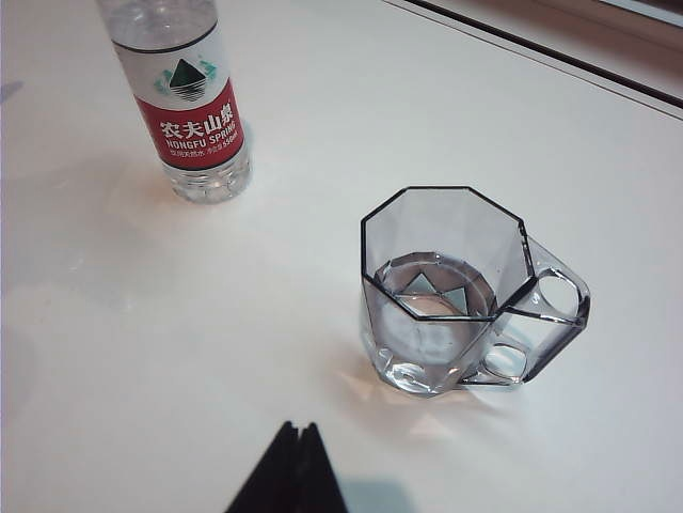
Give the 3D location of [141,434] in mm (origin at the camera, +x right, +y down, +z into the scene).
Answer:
(-114, 99, 269)

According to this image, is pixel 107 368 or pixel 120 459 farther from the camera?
pixel 107 368

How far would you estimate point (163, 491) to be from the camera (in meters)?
0.25

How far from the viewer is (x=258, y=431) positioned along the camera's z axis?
0.27 metres

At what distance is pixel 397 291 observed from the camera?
1.012ft

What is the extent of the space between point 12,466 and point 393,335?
0.22 metres

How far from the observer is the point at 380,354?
266 mm

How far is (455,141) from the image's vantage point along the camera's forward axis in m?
0.42

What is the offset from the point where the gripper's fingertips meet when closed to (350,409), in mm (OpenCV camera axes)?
(11, 51, 182)

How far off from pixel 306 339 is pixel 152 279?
0.12 metres

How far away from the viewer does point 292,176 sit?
1.281 ft

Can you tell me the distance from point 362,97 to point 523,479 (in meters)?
0.34

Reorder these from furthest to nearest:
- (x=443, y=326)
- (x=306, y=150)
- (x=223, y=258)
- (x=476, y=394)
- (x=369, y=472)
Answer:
(x=306, y=150), (x=223, y=258), (x=476, y=394), (x=369, y=472), (x=443, y=326)

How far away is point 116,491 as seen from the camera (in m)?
0.25

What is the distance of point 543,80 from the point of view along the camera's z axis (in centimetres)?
47.0

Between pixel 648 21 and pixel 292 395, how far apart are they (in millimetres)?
559

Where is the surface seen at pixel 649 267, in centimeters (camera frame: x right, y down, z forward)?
(21.0, 0.9, 33.9)

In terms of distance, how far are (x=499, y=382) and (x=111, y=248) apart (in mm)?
274

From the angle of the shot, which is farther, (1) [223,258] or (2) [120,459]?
(1) [223,258]

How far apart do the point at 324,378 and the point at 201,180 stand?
170 millimetres

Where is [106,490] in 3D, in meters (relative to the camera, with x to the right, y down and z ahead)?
(-0.125, 0.122, 0.252)

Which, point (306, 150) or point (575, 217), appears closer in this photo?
point (575, 217)

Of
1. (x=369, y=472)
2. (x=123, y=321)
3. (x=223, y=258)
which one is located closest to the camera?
(x=369, y=472)

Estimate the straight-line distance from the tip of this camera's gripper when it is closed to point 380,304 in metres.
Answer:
0.13

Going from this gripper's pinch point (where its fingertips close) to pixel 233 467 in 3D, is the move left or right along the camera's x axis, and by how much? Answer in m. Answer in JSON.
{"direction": "left", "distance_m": 0.052}

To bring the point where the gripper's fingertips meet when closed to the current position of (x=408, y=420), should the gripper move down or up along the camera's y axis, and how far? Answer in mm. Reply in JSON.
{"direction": "down", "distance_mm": 56}

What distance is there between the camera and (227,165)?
0.35 meters
